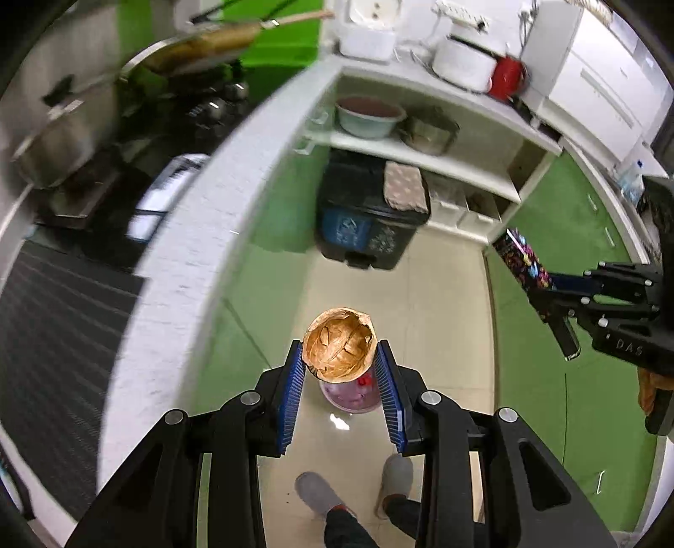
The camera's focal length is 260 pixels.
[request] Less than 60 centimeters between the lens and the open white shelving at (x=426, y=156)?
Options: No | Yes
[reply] No
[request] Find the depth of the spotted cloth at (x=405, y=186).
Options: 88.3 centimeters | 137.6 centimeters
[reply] 88.3 centimeters
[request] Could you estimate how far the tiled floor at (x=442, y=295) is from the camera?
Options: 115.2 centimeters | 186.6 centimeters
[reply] 115.2 centimeters
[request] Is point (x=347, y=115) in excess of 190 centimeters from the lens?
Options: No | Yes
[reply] No
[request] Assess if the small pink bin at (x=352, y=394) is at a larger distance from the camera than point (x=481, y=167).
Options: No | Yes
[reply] No
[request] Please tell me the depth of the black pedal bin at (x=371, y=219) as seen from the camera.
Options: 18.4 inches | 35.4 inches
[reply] 35.4 inches
